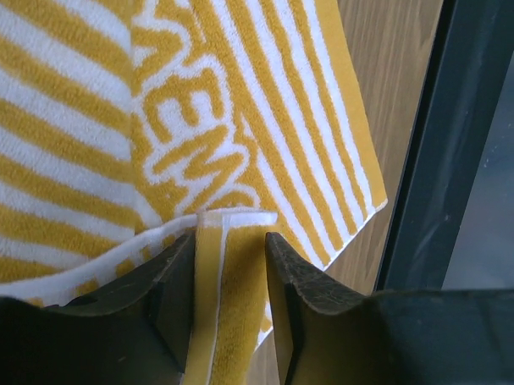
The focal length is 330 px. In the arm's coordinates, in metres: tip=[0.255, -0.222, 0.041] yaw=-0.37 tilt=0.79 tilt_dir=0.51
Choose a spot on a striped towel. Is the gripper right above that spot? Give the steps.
Striped towel: at (138, 116)
Going straight down, the gripper lands at: (232, 237)
Error right in the image ≈ -0.029 m
Error up in the image ≈ 0.053 m
Image right, in the arm's axes = (cos(yaw), sin(yaw)) = (cos(-0.37), sin(-0.37)) = (0.932, -0.362)
Image up, in the arm's axes = (-sin(yaw), cos(yaw)) = (0.362, 0.932)
Move = error right × image right + error up × image up = -0.029 × (0.932, -0.362) + 0.053 × (0.362, 0.932) = (-0.008, 0.060) m
New position = tip + move = (0.255, -0.222) + (-0.008, 0.060) = (0.247, -0.162) m
Length of the move = √((-0.008)² + 0.060²) = 0.061 m
Lined up (within 0.02 m)? 0.061 ≥ 0.02, so no
